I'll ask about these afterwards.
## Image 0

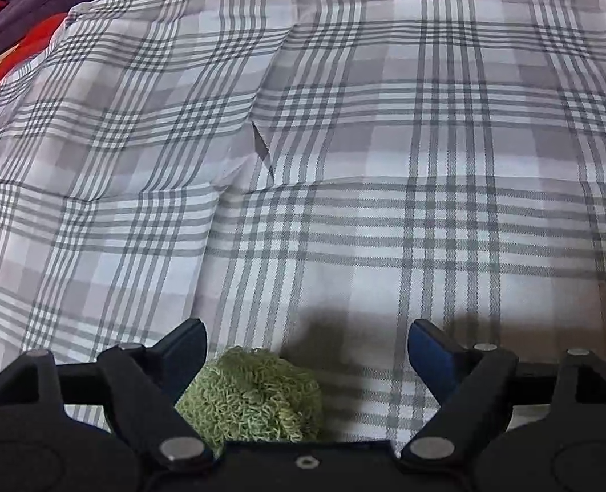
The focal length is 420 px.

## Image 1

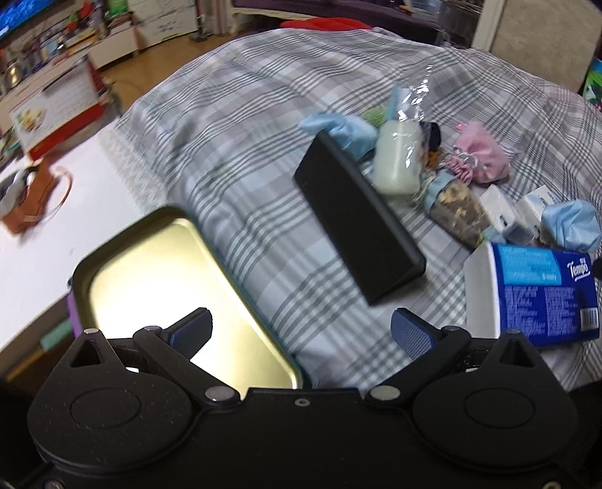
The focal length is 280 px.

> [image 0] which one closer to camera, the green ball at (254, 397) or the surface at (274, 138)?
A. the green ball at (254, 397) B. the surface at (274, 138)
A
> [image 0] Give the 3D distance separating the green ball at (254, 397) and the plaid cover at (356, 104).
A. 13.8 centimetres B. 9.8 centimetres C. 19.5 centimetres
C
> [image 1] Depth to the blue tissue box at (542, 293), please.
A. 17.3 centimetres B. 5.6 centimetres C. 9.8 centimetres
A
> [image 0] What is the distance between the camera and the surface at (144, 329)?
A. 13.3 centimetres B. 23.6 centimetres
B
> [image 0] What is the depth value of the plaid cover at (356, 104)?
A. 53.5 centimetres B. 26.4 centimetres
B
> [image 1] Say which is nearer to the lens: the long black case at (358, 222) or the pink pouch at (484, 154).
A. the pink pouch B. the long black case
B
